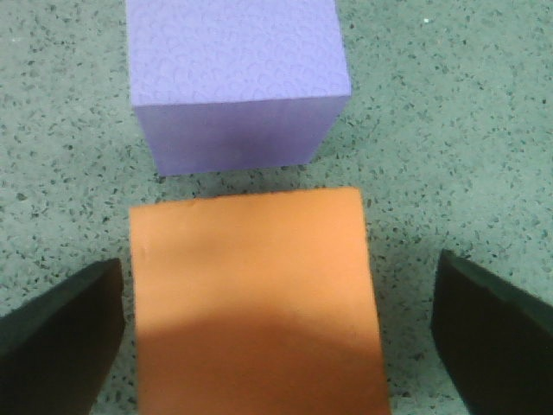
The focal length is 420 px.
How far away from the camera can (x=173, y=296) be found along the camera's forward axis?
0.099 metres

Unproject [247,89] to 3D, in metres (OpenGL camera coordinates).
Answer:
(-0.008, 0.027, -0.116)

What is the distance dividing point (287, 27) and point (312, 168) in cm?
6.7

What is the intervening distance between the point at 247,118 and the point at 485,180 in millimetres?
117

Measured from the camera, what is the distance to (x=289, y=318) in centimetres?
10.1

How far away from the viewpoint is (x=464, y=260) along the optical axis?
0.093 meters

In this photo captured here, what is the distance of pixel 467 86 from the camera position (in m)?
0.198

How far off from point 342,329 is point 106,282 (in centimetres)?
5.5

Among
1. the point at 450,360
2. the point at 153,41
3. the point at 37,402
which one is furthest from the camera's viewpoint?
the point at 153,41

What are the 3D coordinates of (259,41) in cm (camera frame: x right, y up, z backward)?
(-0.5, 4.1, -12.0)

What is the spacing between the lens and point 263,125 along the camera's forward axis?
13.2cm

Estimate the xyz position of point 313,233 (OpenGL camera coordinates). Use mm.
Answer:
(9, -12, -108)

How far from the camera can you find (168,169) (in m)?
0.160

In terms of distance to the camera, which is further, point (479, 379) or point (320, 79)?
point (320, 79)

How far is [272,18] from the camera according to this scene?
12.3 cm

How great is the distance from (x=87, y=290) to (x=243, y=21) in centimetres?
8.2

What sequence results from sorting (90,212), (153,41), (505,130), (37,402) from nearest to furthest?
(37,402) → (153,41) → (90,212) → (505,130)

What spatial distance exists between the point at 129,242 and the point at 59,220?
2.7 centimetres

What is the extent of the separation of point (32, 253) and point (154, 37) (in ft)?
0.301

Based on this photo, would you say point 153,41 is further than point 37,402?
Yes

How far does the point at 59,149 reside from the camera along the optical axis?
165 millimetres

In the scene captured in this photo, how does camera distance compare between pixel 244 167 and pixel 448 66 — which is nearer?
pixel 244 167

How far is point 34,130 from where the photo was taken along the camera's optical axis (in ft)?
0.543
